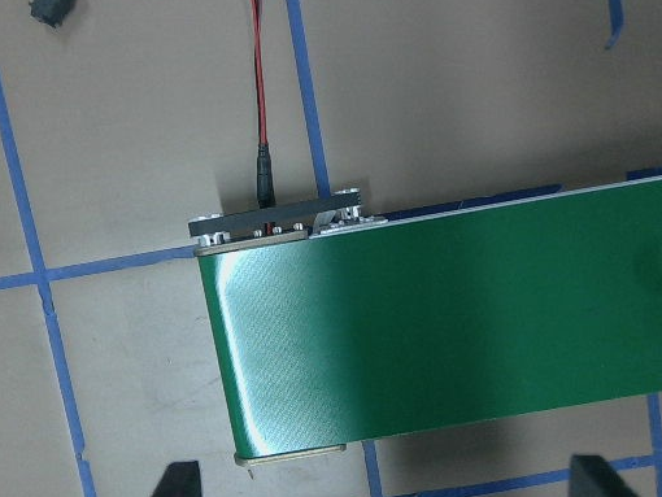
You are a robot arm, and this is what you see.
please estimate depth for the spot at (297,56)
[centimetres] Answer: 46.8 cm
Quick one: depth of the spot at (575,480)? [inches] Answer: 5.5 in
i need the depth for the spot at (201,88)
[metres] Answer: 0.471 m
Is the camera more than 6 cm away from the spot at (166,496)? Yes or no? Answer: Yes
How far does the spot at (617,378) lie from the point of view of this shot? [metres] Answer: 0.420 m
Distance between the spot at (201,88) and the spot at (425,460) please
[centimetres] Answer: 35.3 cm
